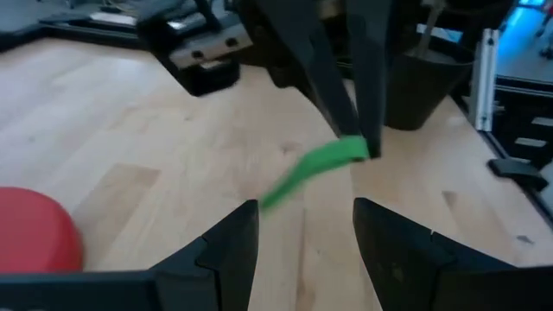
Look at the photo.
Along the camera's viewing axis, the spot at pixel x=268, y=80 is 44.6 cm out.
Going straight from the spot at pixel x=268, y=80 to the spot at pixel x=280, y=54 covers 32.2 cm.
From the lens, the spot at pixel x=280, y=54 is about 13.3 cm away.
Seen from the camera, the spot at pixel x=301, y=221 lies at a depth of 23.9 cm.
